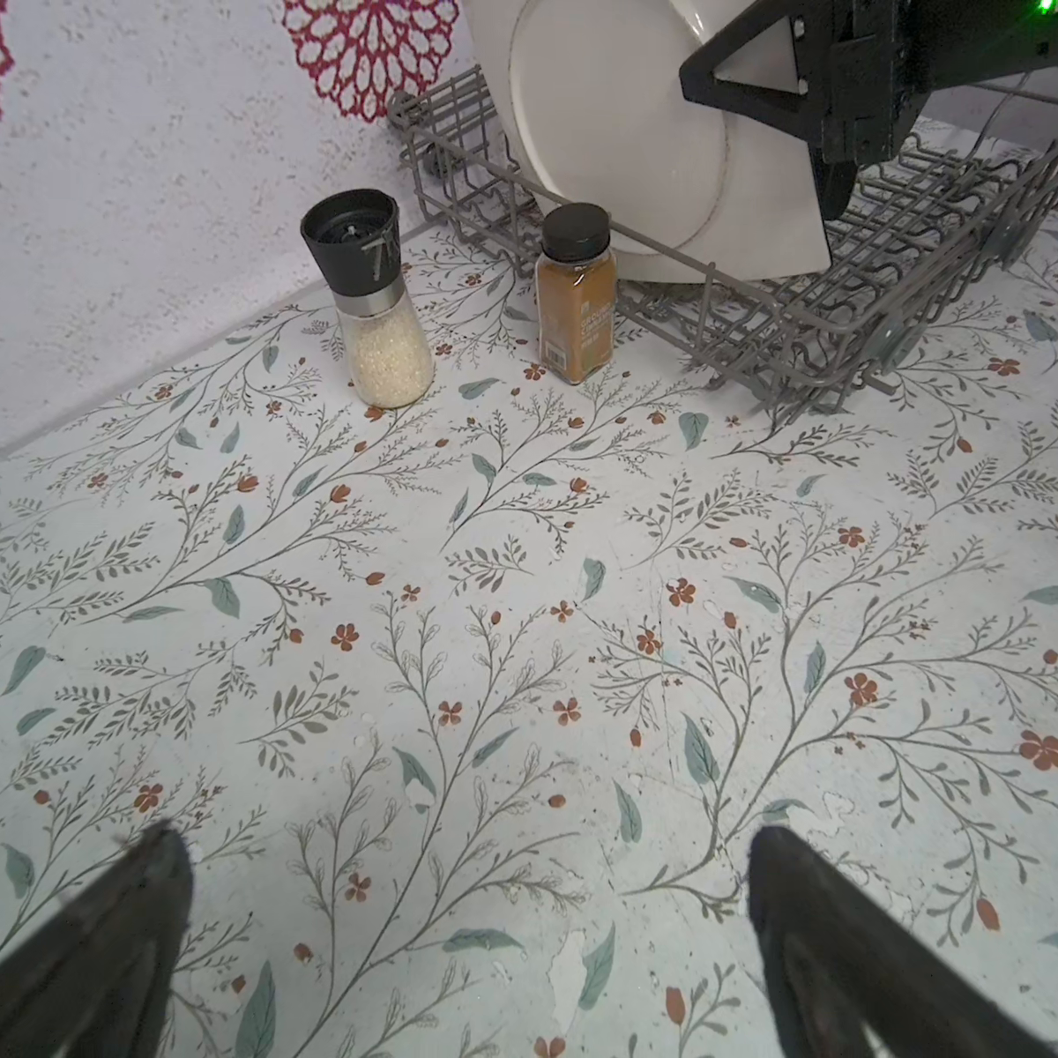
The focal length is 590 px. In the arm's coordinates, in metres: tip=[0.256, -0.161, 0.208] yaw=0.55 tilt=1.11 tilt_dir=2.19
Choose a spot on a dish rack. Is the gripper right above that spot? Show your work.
Dish rack: at (753, 336)
Where the gripper would land: (543, 947)
Error right in the picture ~ 0.185 m
Error up in the picture ~ 0.350 m
Picture right, in the arm's axes = (cos(yaw), sin(yaw)) = (cos(0.55), sin(0.55)) = (0.853, 0.523)
Picture up, in the arm's axes = (-sin(yaw), cos(yaw)) = (-0.523, 0.853)
Move = error right * picture right + error up * picture up = 0.185 * (0.853, 0.523) + 0.350 * (-0.523, 0.853) = (-0.025, 0.395) m
New position = tip + move = (0.256, -0.161) + (-0.025, 0.395) = (0.231, 0.234) m
Distance to move = sqrt((-0.025)**2 + 0.395**2) = 0.396 m
Lined up (within 0.02 m)? 0.396 >= 0.02, so no
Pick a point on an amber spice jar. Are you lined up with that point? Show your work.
Amber spice jar: at (577, 266)
Where the gripper would land: (543, 947)
Error right in the picture ~ 0.054 m
Error up in the picture ~ 0.331 m
Picture right, in the arm's axes = (cos(yaw), sin(yaw)) = (cos(0.55), sin(0.55)) = (0.853, 0.523)
Picture up, in the arm's axes = (-sin(yaw), cos(yaw)) = (-0.523, 0.853)
Move = error right * picture right + error up * picture up = 0.054 * (0.853, 0.523) + 0.331 * (-0.523, 0.853) = (-0.127, 0.311) m
New position = tip + move = (0.256, -0.161) + (-0.127, 0.311) = (0.129, 0.150) m
Distance to move = sqrt((-0.127)**2 + 0.311**2) = 0.336 m
Lined up (within 0.02 m)? 0.336 >= 0.02, so no
